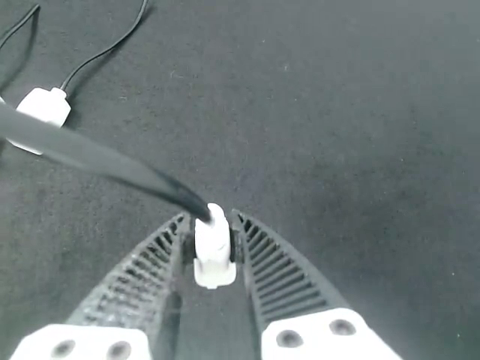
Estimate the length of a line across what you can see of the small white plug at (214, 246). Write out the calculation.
Actual size: about 1.2 cm
Edge pixels: (195, 246), (230, 246)
Size in pixels = 230 - 195 = 35 px
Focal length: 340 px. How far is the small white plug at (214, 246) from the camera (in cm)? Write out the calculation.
Distance = focal length * actual size / size in pixels = 340 * 1.2 / 35 = 11.7 cm
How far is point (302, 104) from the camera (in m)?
0.28
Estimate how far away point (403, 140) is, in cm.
27.1
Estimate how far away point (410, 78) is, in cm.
29.4
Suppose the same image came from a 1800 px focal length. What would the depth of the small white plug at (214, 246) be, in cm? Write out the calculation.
Distance = focal length * actual size / size in pixels = 1800 * 1.2 / 35 = 61.7 cm
